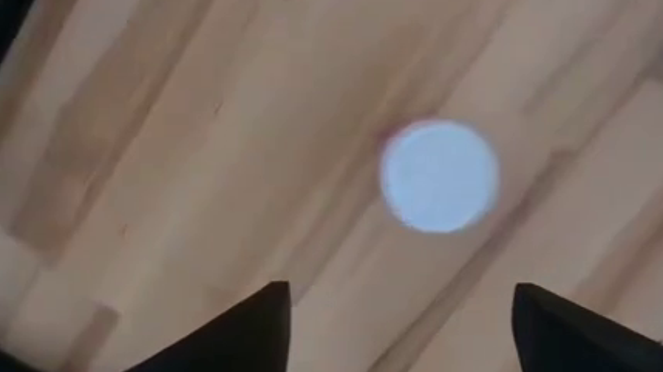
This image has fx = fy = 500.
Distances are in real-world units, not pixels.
The distance of the spot at pixel 23,167 from the spot at pixel 16,286 is about 6.4 cm.
As the crow flies, the spot at pixel 362,246 to the spot at pixel 203,102 is 10.4 cm.
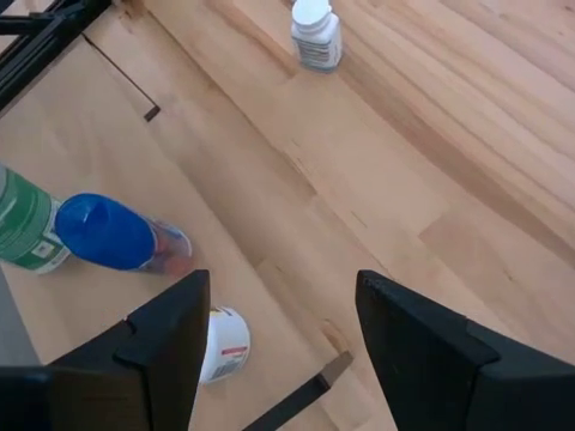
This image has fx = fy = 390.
The distance of the spot at pixel 164,249 from the spot at pixel 238,404 is about 11.9 cm.
As the crow flies, the spot at pixel 204,267 to the spot at pixel 209,229 is 3.0 cm.
